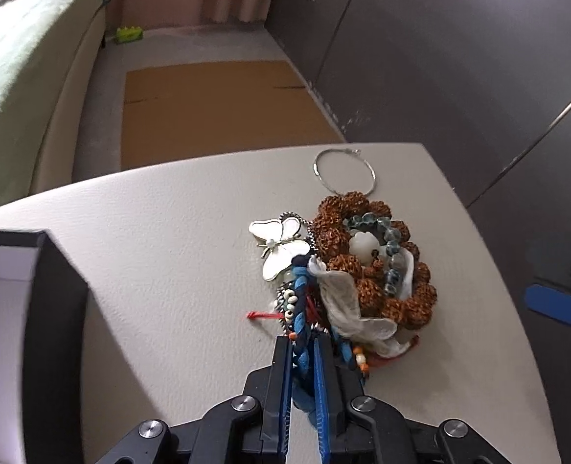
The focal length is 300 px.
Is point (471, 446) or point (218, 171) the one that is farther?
point (218, 171)

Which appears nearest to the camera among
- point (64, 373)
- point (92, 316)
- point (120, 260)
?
point (64, 373)

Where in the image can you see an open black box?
(0, 343)

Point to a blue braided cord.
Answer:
(301,318)

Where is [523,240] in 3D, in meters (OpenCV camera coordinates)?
(0.457, 0.001, 0.451)

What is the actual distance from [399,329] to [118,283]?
15.5 centimetres

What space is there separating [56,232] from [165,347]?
4.07 inches

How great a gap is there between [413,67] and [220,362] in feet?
2.52

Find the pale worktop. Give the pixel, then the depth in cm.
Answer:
[162, 240], 16.4 cm

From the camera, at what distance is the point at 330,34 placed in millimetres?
886

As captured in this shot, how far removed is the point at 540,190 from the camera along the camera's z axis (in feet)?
1.32

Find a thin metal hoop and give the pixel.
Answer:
[344,170]

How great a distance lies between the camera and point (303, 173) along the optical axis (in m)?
0.21

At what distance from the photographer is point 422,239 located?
0.689 ft

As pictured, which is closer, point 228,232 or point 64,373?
point 64,373

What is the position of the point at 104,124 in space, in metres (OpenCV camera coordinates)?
(-0.553, -0.346, 0.767)

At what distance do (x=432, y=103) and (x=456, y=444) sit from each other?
0.72 metres

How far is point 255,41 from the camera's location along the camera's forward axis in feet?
4.00

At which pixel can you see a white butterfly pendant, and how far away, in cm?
(279, 247), 16.8 cm

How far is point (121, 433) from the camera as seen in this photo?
105mm

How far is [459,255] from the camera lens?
0.693 feet

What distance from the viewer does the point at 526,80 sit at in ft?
1.22
